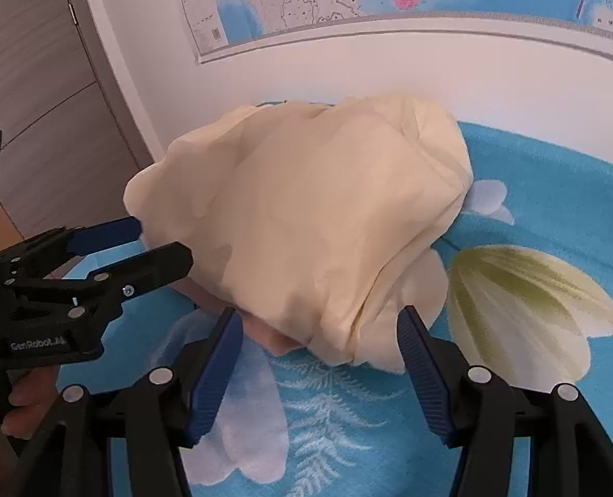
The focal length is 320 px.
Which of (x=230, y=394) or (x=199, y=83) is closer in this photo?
(x=230, y=394)

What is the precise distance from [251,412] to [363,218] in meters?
0.13

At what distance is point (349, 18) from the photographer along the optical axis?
272 mm

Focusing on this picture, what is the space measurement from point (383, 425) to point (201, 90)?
2.269 feet

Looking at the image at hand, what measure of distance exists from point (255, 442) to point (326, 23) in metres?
0.39

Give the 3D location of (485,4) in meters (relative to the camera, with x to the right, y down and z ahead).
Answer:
(0.142, -0.194, 0.168)

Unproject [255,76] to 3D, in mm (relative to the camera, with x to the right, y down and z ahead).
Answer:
(-83, -276, 456)

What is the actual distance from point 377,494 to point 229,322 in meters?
0.11

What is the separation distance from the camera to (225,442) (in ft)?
0.51

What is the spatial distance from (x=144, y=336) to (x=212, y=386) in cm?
17.5

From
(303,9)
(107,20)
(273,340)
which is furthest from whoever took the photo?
(107,20)

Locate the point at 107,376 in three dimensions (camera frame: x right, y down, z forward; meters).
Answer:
(-0.155, 0.101, 0.199)

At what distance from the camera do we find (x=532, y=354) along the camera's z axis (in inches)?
5.35

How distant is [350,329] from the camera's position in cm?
15.4

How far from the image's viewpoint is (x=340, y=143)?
18.6 centimetres

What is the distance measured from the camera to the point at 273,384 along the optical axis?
17.7cm

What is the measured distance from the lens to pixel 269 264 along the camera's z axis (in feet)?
0.59

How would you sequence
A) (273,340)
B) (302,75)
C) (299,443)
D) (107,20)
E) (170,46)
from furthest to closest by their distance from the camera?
(107,20) > (170,46) > (302,75) > (273,340) > (299,443)

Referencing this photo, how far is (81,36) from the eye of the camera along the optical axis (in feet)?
2.42

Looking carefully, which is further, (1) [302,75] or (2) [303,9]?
(1) [302,75]

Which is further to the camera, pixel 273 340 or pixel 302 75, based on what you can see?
pixel 302 75

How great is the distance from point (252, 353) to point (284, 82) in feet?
1.27

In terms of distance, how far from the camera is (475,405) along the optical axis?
0.07 meters
